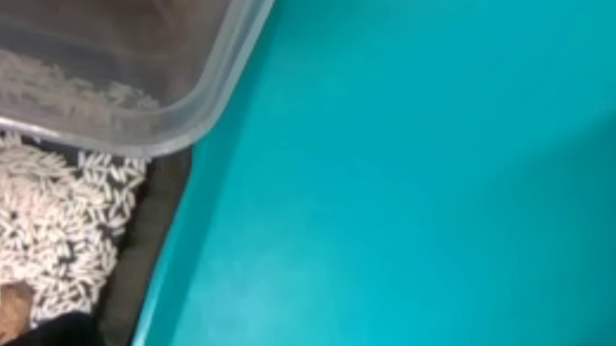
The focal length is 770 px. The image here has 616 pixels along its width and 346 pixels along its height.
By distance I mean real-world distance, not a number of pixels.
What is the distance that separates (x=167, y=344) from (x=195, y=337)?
0.036ft

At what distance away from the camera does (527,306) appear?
1.164ft

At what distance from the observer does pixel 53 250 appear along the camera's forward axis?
312 millimetres

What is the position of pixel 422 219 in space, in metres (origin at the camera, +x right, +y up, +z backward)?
(0.049, -0.020, -0.329)

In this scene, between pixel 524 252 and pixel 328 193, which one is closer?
pixel 328 193

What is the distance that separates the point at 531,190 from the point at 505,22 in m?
0.078

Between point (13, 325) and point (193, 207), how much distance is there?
0.079 m

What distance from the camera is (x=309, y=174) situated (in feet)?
1.028

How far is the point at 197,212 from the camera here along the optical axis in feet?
1.009

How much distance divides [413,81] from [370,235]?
0.069 m

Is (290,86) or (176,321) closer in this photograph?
(290,86)

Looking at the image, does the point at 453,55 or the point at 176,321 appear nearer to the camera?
the point at 453,55

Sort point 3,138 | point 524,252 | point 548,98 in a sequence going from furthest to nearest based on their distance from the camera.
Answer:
point 524,252 → point 548,98 → point 3,138

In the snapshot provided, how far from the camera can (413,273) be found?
0.339m

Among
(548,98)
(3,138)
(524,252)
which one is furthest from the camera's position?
(524,252)

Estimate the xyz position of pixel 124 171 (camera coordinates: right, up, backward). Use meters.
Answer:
(-0.064, 0.002, -0.303)

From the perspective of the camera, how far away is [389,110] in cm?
30.6

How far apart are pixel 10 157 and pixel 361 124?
0.123m

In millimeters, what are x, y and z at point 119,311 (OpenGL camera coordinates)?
(-69, -51, -323)

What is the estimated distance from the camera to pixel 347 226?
325 millimetres

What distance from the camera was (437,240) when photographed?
334 mm

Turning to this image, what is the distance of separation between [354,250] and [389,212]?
2.2 cm

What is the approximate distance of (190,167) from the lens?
292mm
